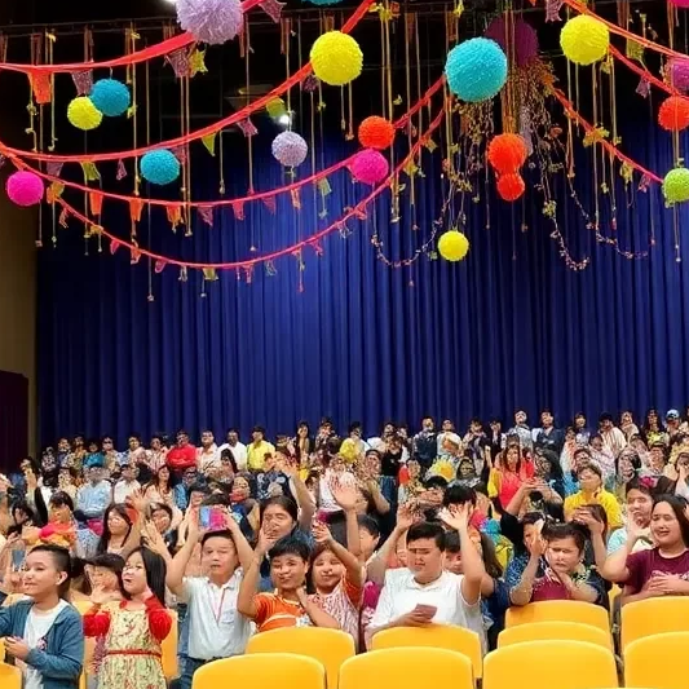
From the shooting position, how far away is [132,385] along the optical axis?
59.2ft

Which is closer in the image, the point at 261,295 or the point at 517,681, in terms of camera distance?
the point at 517,681

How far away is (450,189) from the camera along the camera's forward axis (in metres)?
17.0

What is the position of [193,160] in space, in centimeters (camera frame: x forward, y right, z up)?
(1808, -243, 298)

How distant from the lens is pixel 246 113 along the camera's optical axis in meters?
7.36

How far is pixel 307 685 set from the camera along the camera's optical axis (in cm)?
374

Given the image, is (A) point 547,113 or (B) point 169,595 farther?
(A) point 547,113

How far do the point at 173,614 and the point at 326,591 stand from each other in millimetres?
798

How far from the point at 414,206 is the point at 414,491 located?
922cm

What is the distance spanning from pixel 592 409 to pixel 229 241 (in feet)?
21.3

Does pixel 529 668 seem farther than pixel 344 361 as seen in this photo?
No

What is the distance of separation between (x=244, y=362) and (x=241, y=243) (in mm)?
1931

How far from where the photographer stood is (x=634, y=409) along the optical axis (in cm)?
1648

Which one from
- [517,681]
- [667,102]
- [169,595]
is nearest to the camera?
[517,681]

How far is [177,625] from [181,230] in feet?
42.2

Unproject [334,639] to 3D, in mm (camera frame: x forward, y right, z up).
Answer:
(4363, -42, -1211)

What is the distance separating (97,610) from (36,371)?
1427cm

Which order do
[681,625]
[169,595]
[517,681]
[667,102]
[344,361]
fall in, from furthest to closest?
[344,361] → [667,102] → [169,595] → [681,625] → [517,681]

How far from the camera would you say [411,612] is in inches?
175

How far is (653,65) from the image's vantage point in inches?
593

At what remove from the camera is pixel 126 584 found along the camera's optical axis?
4.44 metres

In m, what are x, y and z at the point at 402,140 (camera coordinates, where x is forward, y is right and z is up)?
(15.92, 0.87, 2.99)

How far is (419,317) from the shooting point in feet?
57.0
